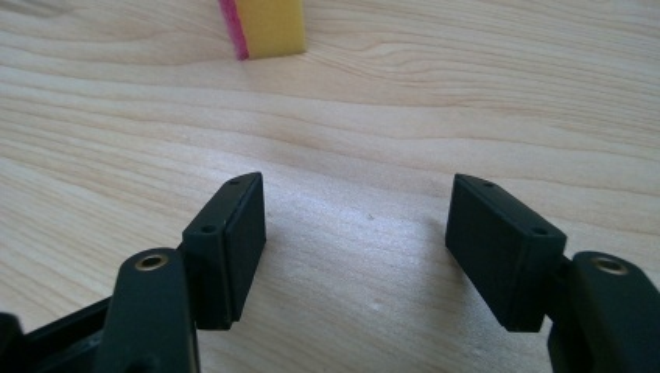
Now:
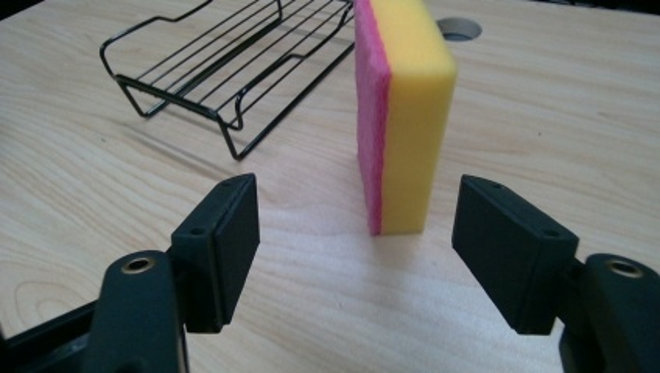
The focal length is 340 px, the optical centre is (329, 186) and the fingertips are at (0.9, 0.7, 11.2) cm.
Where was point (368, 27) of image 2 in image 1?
out of view
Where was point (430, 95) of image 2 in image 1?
out of view
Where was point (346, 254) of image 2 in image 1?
[203, 82]
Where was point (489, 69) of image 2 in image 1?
out of view
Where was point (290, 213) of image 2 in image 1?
[129, 45]
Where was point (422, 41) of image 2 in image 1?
out of view
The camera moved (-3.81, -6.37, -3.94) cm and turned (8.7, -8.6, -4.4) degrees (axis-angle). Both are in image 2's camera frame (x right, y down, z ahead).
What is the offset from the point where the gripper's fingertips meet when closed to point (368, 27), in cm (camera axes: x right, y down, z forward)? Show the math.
Same point in image 1: out of view, so can't triangulate
Depth ≈ 13.5 cm
Right of the camera = (x - centre x) * depth / focal length = (368 - 329) * 13.5 / 340 = 1.5 cm
Down from the camera = (y - centre y) * depth / focal length = (27 - 186) * 13.5 / 340 = -6.3 cm
From the fingertips = (right, down, depth) - fingertips = (1.5, -6.3, 13.5) - (0.9, 0.7, 11.2) = (0.6, -7.0, 2.3) cm
Between the fingers? no
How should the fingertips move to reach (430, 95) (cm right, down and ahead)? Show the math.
Same point in image 1: out of view, so can't triangulate
Depth ≈ 12.1 cm
Right of the camera = (x - centre x) * depth / focal length = (430 - 329) * 12.1 / 340 = 3.6 cm
Down from the camera = (y - centre y) * depth / focal length = (95 - 186) * 12.1 / 340 = -3.2 cm
From the fingertips = (right, down, depth) - fingertips = (3.6, -3.2, 12.1) - (0.9, 0.7, 11.2) = (2.7, -3.9, 0.9) cm
Between the fingers? no
